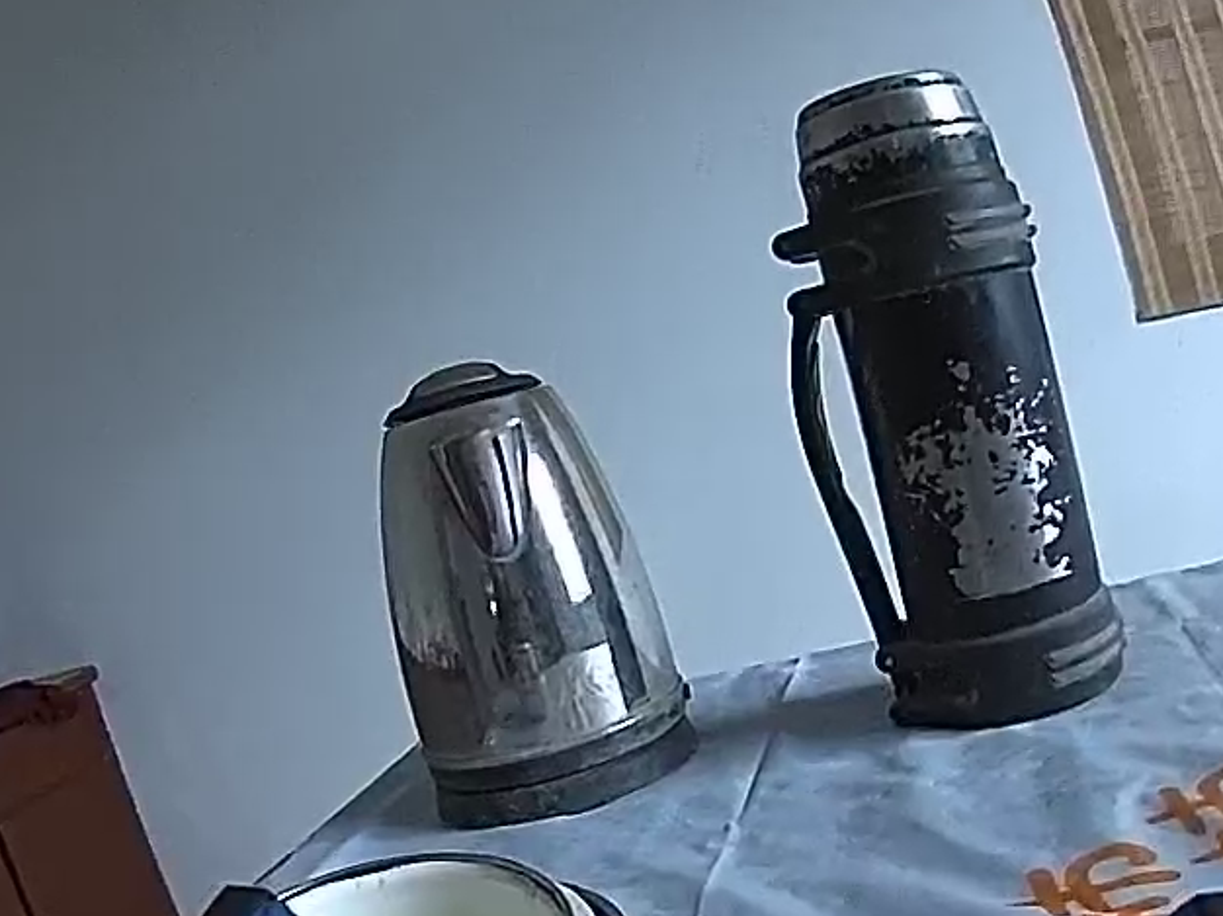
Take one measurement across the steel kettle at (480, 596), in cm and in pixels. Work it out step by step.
Physical size ≈ 14.5 cm
Edge pixels: (391, 619), (637, 556)
Size in the image = √((637 - 391)² + (619 - 556)²) = 254 px
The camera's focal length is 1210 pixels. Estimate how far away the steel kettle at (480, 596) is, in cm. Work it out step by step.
Distance from the camera = focal length · physical size / size in the image = 1210 · 14.5 / 254 = 69.1 cm
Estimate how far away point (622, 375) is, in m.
1.95
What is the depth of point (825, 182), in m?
0.59
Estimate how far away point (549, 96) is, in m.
1.88
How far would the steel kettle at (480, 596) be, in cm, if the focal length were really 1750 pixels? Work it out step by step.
Distance from the camera = focal length · physical size / size in the image = 1750 · 14.5 / 254 = 99.9 cm
